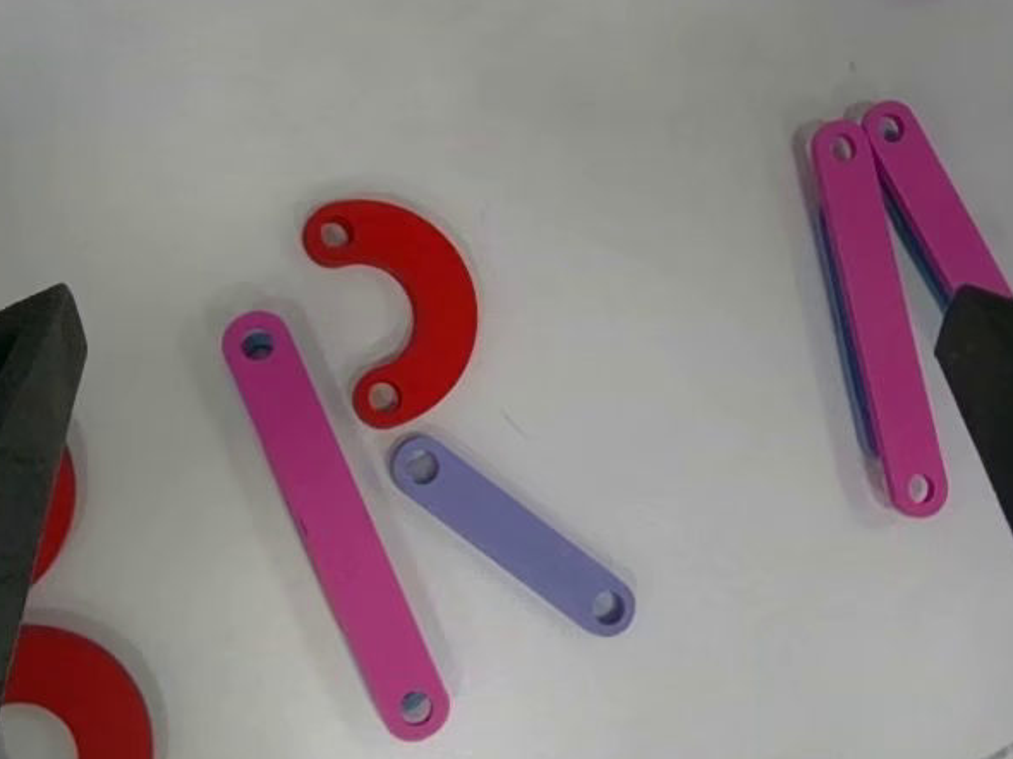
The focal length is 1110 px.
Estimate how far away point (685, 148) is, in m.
0.36
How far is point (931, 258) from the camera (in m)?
0.36
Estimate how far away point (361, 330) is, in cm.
33.3
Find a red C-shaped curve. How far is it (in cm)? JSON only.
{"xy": [67, 675], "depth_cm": 30.2}
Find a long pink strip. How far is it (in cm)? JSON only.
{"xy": [852, 208], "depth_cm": 35.8}
